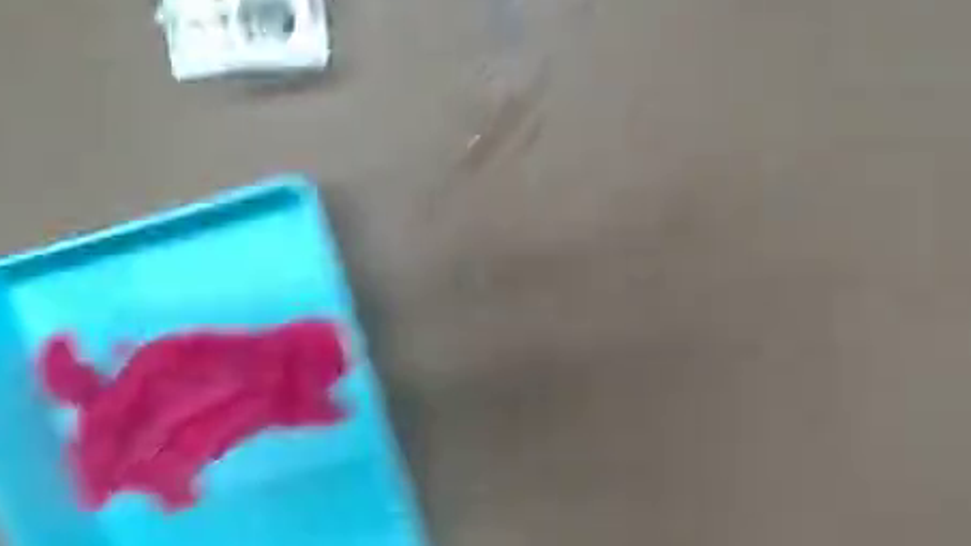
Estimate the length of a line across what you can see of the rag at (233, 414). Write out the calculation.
True size ≈ 18.1 cm
Edge pixels: (76, 425), (343, 407)
Size in pixels = √((343 − 76)² + (425 − 407)²) = 268 px
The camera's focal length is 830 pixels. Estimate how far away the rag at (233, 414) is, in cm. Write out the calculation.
Depth = focal length × true size ÷ size in pixels = 830 × 18.1 ÷ 268 = 56.1 cm
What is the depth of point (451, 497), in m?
0.612
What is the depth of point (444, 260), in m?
0.567
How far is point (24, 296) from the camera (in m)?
0.562
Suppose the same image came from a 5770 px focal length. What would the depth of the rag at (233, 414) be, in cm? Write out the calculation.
Depth = focal length × true size ÷ size in pixels = 5770 × 18.1 ÷ 268 = 389.7 cm
